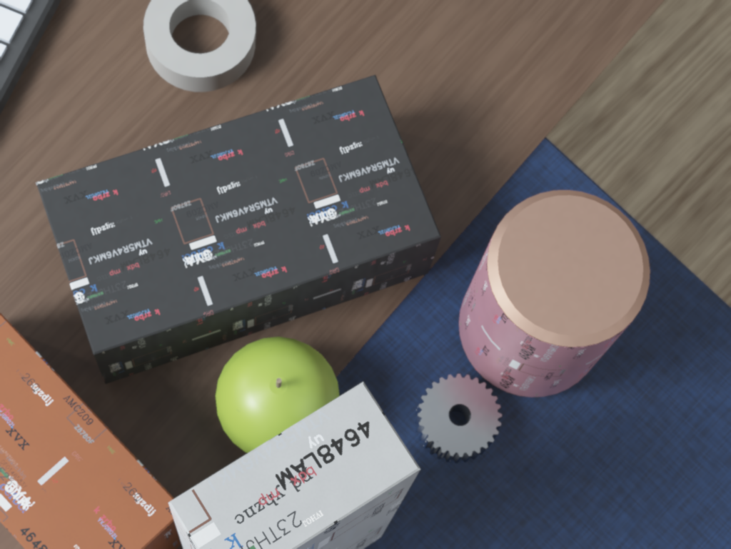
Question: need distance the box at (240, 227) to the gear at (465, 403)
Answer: ~14.2 cm

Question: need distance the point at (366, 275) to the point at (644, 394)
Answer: ~15.8 cm

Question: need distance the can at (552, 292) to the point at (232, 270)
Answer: ~15.2 cm

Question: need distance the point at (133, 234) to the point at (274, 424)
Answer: ~11.2 cm

